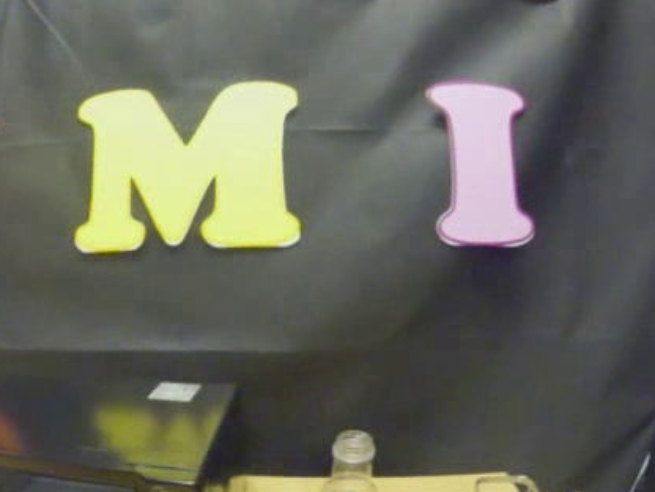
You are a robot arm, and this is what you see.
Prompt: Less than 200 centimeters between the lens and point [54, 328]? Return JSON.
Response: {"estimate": true}

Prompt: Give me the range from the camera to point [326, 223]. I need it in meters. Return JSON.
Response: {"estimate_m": 0.767}

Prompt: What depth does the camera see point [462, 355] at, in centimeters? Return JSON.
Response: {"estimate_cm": 77.1}

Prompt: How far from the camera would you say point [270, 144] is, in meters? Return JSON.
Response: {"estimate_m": 0.770}

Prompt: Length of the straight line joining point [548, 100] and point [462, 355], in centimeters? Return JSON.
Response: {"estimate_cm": 50.9}

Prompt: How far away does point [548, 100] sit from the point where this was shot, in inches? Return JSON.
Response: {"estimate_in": 30.2}

